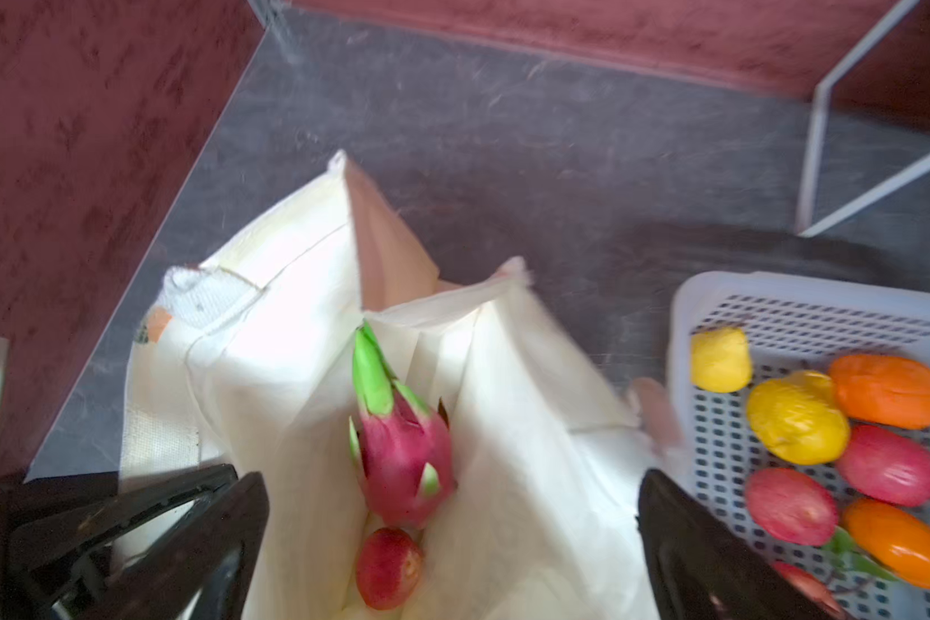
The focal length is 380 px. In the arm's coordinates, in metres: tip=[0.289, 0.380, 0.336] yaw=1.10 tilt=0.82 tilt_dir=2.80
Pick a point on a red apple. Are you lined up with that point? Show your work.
Red apple: at (387, 566)
Spot straight below the gripper: (485, 444)
Error right in the picture ≈ -0.085 m
Error up in the picture ≈ -0.089 m
Picture right, in the arm's axes = (cos(yaw), sin(yaw)) = (cos(1.10), sin(1.10)) = (0.454, 0.891)
Picture up, in the arm's axes = (-sin(yaw), cos(yaw)) = (-0.891, 0.454)
Move = error right * picture right + error up * picture up = -0.085 * (0.454, 0.891) + (-0.089) * (-0.891, 0.454) = (0.041, -0.116) m
New position = tip + move = (0.289, 0.380) + (0.041, -0.116) = (0.330, 0.264) m
Distance to move = sqrt(0.041^2 + (-0.116)^2) = 0.123 m
Lined up (within 0.02 m)? 0.123 >= 0.02, so no
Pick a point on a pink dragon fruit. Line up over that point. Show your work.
Pink dragon fruit: at (402, 466)
Spot straight below the gripper: (485, 444)
Error right in the picture ≈ -0.065 m
Error up in the picture ≈ -0.014 m
Picture right, in the arm's axes = (cos(yaw), sin(yaw)) = (cos(1.10), sin(1.10)) = (0.454, 0.891)
Picture up, in the arm's axes = (-sin(yaw), cos(yaw)) = (-0.891, 0.454)
Move = error right * picture right + error up * picture up = -0.065 * (0.454, 0.891) + (-0.014) * (-0.891, 0.454) = (-0.017, -0.064) m
New position = tip + move = (0.289, 0.380) + (-0.017, -0.064) = (0.272, 0.316) m
Distance to move = sqrt((-0.017)^2 + (-0.064)^2) = 0.066 m
Lined up before the move (within 0.02 m)? 0.066 >= 0.02, so no
